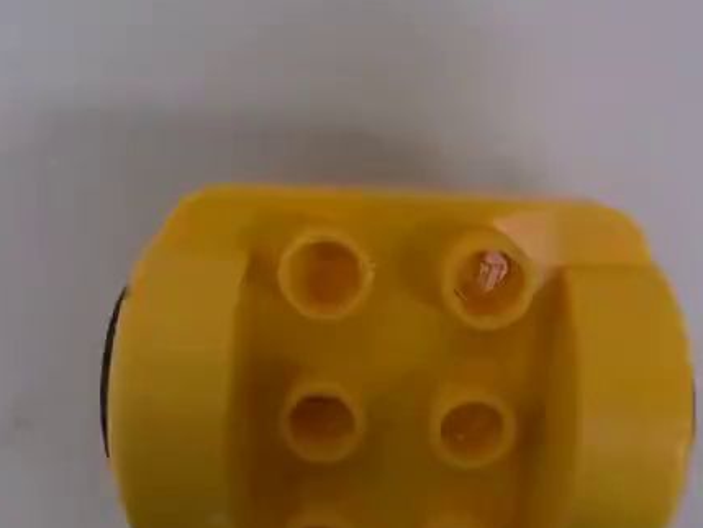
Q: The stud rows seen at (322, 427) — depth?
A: From the viewpoint of this photo, the stud rows seen at (322, 427) is 66 mm away.
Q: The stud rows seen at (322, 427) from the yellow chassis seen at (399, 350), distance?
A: Between the stud rows seen at (322, 427) and the yellow chassis seen at (399, 350), the distance is 11 mm.
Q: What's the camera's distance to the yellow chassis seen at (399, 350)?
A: In camera coordinates, the yellow chassis seen at (399, 350) has a depth of 66 mm.
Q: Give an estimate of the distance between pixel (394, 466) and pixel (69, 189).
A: distance from pixel (394, 466) to pixel (69, 189) is roughly 63 mm
